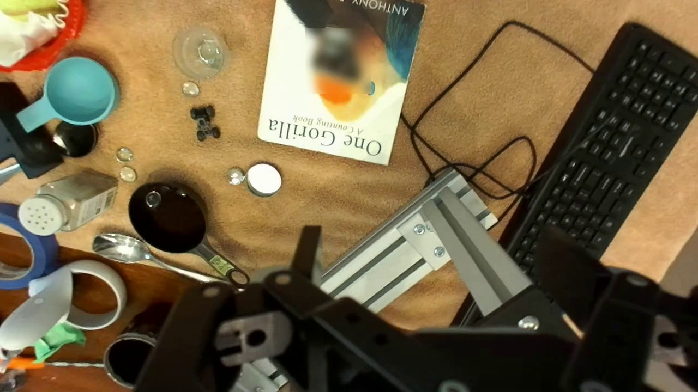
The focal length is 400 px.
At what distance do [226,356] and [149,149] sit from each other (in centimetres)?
44.6

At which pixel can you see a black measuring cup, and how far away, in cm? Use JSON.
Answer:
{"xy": [168, 220], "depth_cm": 50.8}

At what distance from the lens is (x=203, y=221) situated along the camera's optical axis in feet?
1.668

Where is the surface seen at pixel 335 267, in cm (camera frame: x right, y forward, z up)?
(-2.2, 52.7, -9.3)

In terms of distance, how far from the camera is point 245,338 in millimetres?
112

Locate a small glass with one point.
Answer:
(200, 53)

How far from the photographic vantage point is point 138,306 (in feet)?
1.832

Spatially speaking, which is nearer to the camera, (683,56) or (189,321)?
(189,321)

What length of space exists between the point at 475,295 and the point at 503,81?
11.59 inches

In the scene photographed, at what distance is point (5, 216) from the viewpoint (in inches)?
18.55

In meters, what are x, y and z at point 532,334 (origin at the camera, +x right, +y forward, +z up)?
(0.043, 0.096, -0.033)

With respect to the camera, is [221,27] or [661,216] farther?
[661,216]

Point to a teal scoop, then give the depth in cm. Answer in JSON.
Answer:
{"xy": [82, 90], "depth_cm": 45.4}

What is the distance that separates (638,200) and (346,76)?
1.354 feet

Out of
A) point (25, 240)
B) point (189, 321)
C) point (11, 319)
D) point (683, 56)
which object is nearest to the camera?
point (189, 321)

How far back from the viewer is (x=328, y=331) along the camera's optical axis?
0.088 m

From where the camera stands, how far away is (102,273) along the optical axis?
20.30 inches

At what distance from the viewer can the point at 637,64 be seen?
468 mm

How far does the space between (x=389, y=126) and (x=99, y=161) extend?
13.87 inches

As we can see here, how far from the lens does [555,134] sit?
1.654 feet

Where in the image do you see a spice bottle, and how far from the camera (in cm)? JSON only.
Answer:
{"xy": [88, 201], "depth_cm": 43.4}
